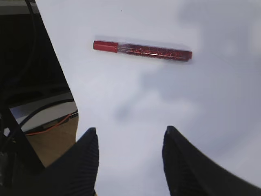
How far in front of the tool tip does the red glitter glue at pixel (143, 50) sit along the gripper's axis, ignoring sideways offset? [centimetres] 15.9 cm
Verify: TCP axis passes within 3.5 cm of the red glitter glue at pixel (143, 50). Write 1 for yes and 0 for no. 1
